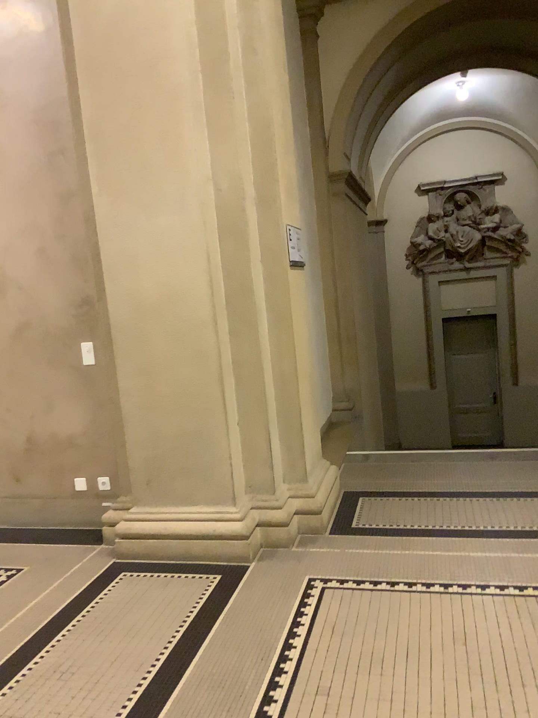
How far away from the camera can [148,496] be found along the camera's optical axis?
342cm

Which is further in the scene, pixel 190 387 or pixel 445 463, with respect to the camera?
pixel 445 463

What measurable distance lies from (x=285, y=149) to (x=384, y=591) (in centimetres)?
247

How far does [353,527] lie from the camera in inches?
139

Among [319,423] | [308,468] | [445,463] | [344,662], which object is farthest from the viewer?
[445,463]

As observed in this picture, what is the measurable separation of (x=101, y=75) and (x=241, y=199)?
3.22 feet

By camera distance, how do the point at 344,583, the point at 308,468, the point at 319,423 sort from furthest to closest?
the point at 319,423 → the point at 308,468 → the point at 344,583

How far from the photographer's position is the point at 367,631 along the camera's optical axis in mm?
2477

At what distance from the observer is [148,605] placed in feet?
9.32

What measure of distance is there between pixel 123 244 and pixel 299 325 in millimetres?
1148

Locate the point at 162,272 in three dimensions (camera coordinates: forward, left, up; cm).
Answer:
(324, 57, 43)

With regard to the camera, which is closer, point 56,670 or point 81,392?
point 56,670

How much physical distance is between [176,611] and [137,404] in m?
1.15

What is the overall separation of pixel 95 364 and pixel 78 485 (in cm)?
83

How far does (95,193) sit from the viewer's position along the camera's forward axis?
3.28 metres

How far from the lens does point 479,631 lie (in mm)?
2402

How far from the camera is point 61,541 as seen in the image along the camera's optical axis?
12.4ft

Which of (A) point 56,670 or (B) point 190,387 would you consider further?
(B) point 190,387

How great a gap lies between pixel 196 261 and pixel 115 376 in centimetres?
93

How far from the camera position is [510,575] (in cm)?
279

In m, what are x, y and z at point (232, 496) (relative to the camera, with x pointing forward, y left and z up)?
(3.39, 0.20, -0.83)

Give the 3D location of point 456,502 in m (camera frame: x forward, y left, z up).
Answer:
(3.73, -1.18, -0.95)

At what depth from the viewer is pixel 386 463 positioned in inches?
187
